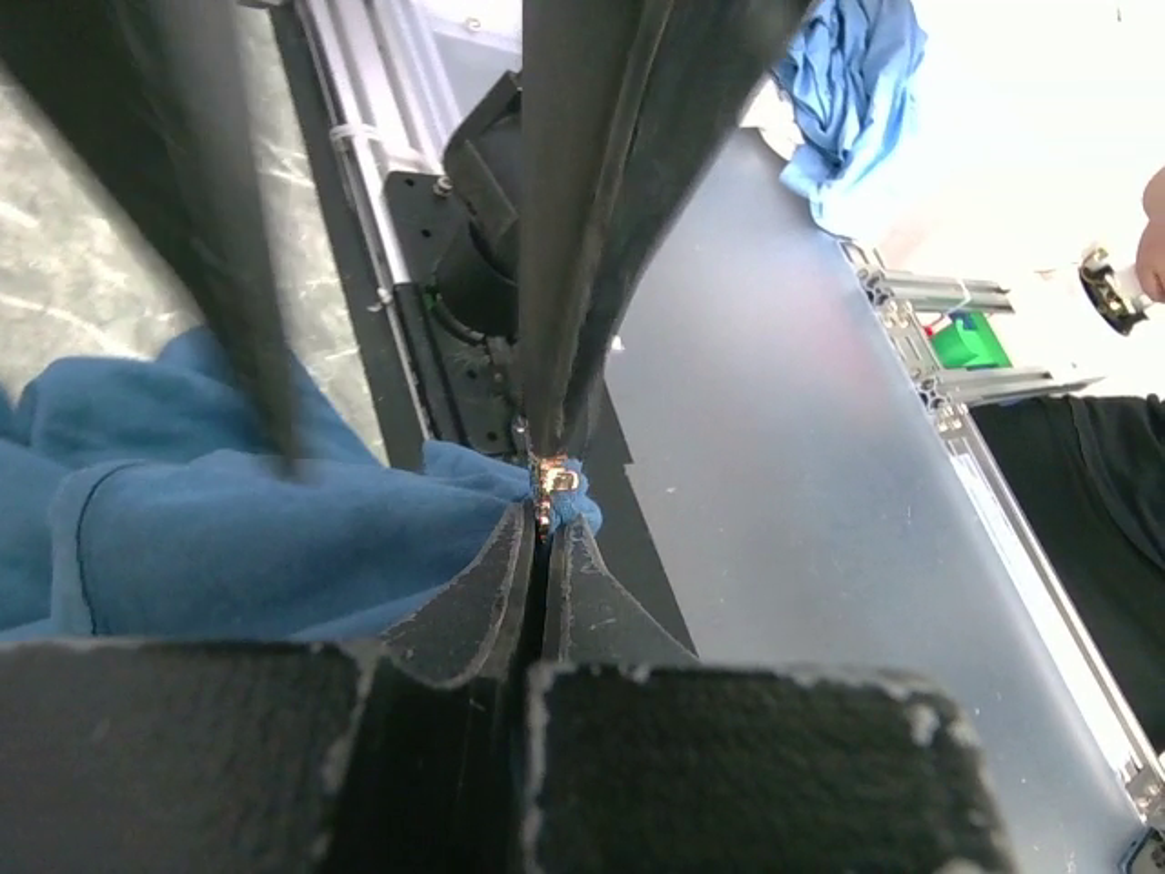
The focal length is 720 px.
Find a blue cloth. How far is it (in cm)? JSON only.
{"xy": [847, 71], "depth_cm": 68.1}
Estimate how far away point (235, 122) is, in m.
0.07
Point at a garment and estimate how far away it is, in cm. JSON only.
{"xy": [1082, 459], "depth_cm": 84.4}
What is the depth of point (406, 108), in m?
0.49
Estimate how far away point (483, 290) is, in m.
0.39
